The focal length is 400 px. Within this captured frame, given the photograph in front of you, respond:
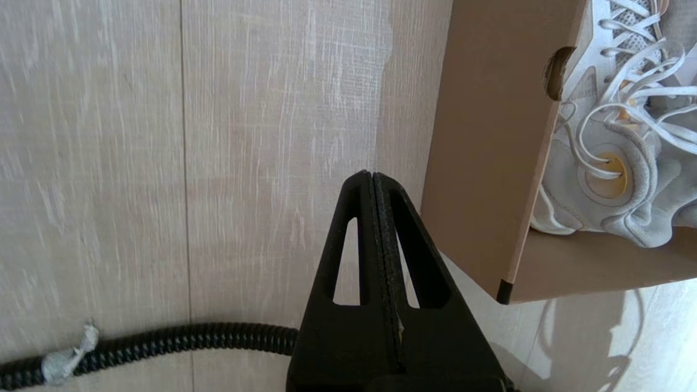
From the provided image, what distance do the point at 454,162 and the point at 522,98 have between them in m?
0.08

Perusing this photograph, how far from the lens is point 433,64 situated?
1.079 ft

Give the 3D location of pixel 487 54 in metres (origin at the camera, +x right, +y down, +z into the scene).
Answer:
(0.095, -0.098, 0.279)

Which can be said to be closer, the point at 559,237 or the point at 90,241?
the point at 90,241

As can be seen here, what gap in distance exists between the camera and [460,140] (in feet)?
1.02

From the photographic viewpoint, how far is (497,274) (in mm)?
273

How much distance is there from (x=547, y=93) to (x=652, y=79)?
0.413ft

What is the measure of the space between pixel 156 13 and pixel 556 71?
9.60 inches

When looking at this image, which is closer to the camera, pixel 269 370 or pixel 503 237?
pixel 503 237

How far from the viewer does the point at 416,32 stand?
1.035 ft

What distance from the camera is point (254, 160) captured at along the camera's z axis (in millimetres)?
305

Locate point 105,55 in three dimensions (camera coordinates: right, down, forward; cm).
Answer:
(-15.5, -8.9, 24.9)

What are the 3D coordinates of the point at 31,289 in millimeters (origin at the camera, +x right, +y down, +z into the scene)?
(-230, 68, 279)

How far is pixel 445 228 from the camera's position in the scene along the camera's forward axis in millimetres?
332

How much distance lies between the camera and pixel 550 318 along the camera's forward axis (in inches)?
19.57

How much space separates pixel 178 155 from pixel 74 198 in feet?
0.25

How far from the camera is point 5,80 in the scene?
235mm

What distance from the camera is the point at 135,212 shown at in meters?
0.29

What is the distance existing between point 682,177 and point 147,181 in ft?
1.31

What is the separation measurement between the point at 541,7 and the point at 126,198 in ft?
0.97
